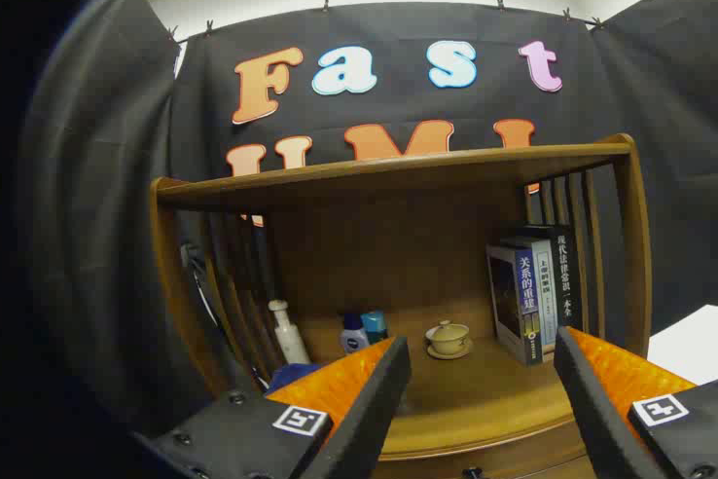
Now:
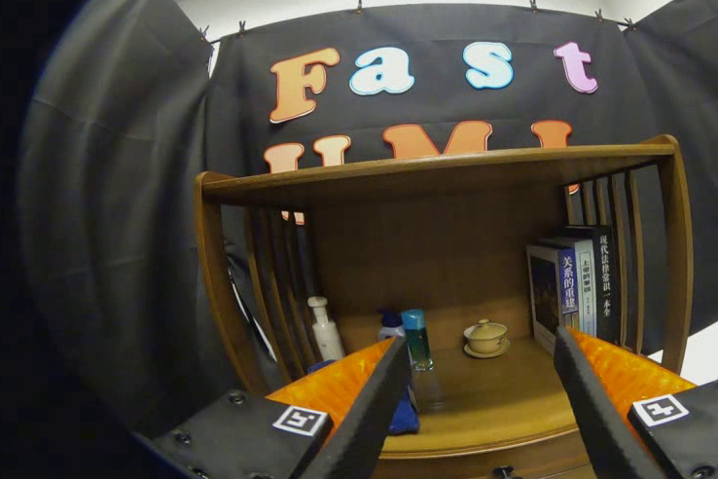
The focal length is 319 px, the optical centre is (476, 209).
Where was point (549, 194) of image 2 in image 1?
[508, 194]
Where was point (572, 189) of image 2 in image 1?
[532, 188]
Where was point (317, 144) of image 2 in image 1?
[279, 145]
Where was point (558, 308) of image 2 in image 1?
[518, 308]
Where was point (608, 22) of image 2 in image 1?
[575, 21]
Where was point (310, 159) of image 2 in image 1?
[272, 160]
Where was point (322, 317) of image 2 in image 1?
[283, 321]
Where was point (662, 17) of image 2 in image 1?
[630, 15]
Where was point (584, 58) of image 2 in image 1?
[549, 57]
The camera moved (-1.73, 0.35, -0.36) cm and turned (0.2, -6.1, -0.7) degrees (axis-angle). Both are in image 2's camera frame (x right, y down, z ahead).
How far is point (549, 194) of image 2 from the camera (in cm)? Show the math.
In image 1: (508, 194)
Lens distortion: small
Without the rotation = (508, 194) rotated by (-0.2, 6.1, 0.7) degrees = (543, 195)
Parallax in x = 543 - 549 = -6 px, too small to triangulate
Depth ≈ 71.6 cm
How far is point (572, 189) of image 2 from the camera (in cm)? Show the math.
In image 1: (532, 188)
Lens distortion: small
Without the rotation = (532, 188) rotated by (-0.2, 6.1, 0.7) degrees = (568, 190)
Parallax in x = 568 - 572 = -4 px, too small to triangulate
Depth ≈ 68.9 cm
